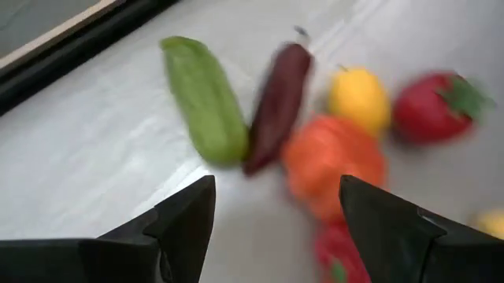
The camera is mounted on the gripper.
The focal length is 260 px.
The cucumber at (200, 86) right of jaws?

no

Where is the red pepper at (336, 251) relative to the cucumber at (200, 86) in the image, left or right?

right

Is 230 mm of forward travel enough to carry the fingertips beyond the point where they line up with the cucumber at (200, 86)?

yes

